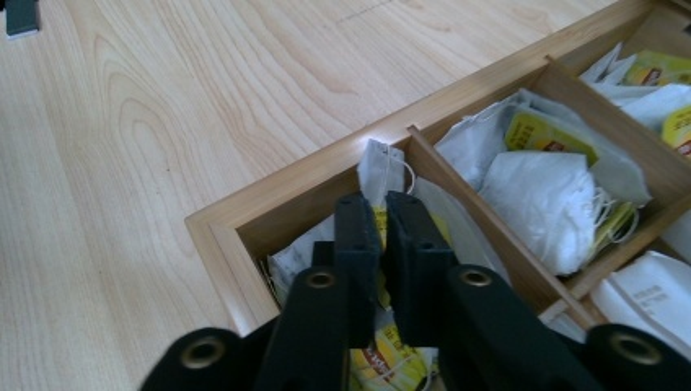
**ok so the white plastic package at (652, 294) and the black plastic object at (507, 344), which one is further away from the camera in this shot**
That would be the white plastic package.

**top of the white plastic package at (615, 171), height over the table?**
It reaches 74 millimetres.

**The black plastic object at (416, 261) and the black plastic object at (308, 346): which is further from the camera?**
My answer is the black plastic object at (416, 261).

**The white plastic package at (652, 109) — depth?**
Close to 148 millimetres.

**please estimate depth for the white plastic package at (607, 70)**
Its depth is about 163 millimetres.

